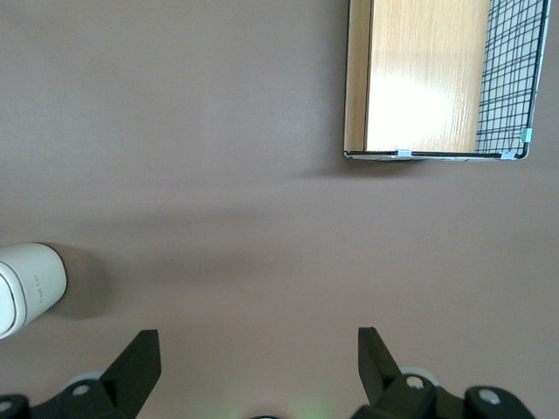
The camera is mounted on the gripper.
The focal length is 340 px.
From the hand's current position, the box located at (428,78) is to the right.
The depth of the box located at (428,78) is 44.8 centimetres.
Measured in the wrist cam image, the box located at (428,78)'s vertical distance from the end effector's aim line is 19.0 centimetres up.
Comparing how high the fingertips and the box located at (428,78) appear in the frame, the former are lower.
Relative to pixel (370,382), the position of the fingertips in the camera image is higher.
